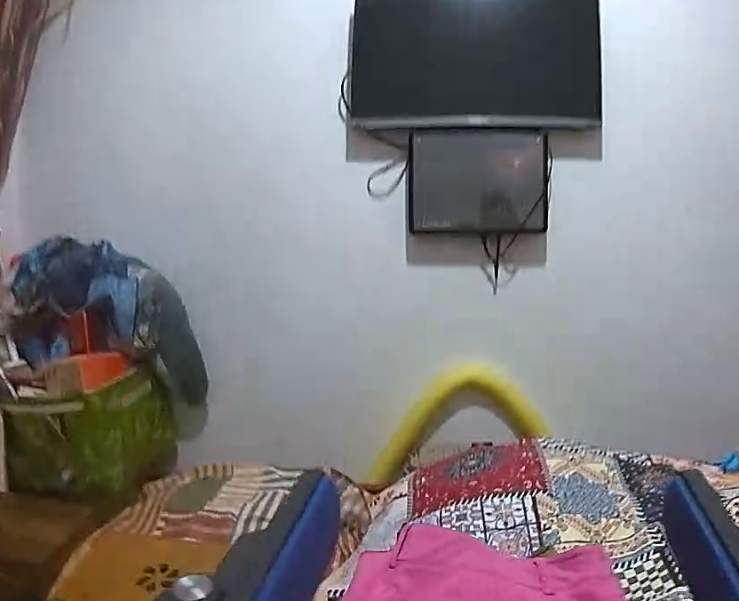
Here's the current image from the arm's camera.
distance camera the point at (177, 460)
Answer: 1.809 meters from the camera.
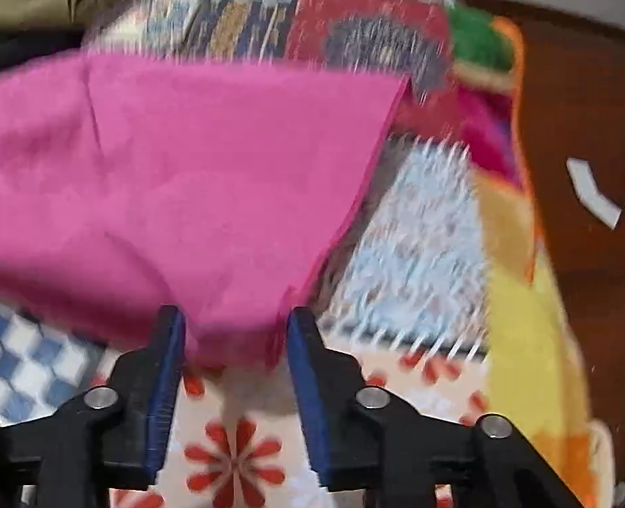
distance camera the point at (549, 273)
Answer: 0.336 meters from the camera.
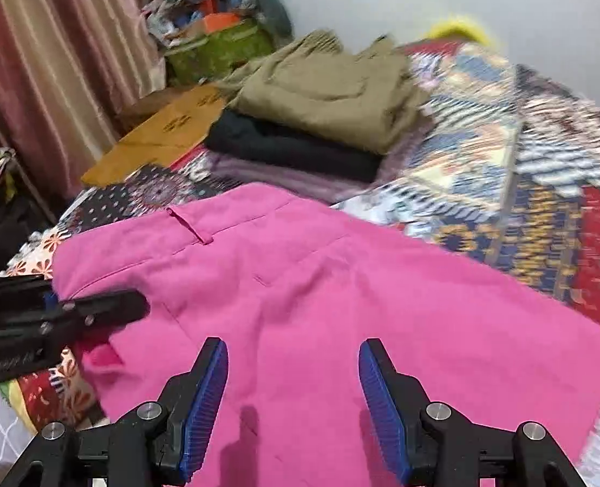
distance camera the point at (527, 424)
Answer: 0.061 meters from the camera.
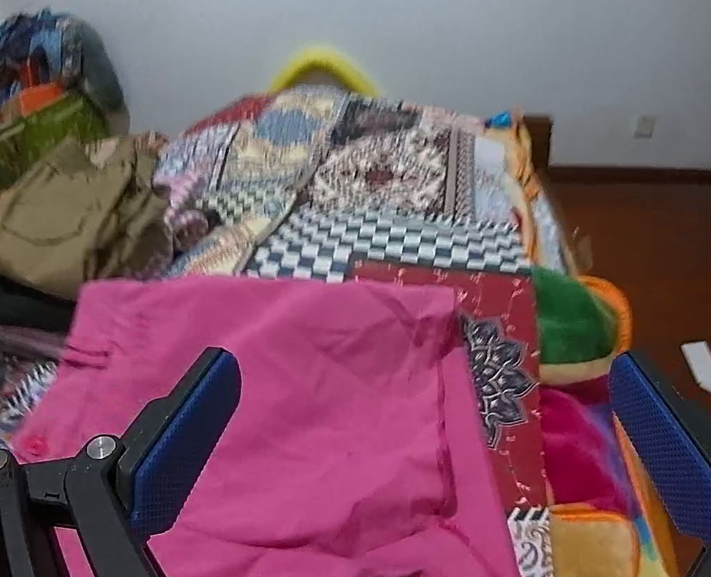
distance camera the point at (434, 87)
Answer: 1.425 meters from the camera.
